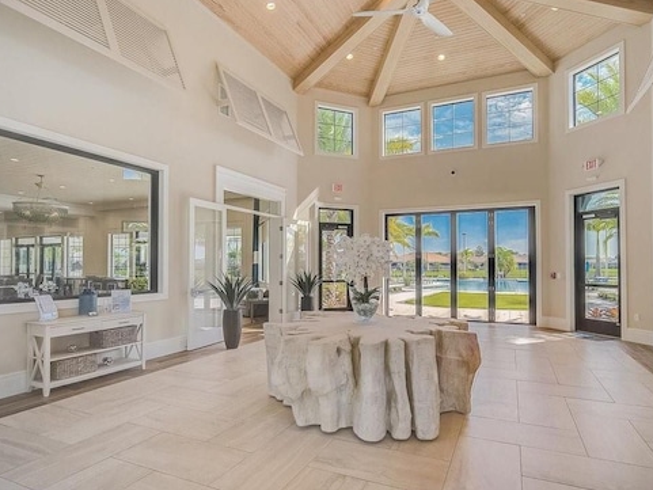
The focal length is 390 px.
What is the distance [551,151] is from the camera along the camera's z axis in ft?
24.0

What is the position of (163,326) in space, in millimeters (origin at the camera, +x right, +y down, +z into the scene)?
(-2170, 1102, 5324)

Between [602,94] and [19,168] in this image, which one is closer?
[19,168]

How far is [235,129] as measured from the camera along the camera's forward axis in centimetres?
673

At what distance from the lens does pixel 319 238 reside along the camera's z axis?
872 cm

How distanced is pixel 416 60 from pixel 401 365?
6.88m

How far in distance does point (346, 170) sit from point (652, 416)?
275 inches

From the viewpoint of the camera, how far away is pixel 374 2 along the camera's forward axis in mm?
6244

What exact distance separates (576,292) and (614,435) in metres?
4.93

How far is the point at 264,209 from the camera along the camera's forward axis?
324 inches

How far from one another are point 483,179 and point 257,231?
4.95 meters

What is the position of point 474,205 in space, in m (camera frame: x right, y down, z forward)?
(3.10, -0.81, 7.91)

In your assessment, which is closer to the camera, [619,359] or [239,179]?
[619,359]

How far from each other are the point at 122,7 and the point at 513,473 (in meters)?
5.90

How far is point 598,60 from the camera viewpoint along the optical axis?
645cm

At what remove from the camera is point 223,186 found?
6.41 m

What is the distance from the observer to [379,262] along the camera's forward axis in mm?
3364

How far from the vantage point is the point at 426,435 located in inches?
102

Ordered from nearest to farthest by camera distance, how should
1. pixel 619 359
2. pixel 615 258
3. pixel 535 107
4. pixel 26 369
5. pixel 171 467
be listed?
pixel 171 467
pixel 26 369
pixel 619 359
pixel 615 258
pixel 535 107

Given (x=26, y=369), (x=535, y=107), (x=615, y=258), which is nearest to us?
(x=26, y=369)

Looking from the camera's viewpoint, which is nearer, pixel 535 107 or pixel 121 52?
pixel 121 52

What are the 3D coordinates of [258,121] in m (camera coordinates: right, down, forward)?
(-1.14, -2.11, 6.83)

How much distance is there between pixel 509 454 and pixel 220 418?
2129 mm
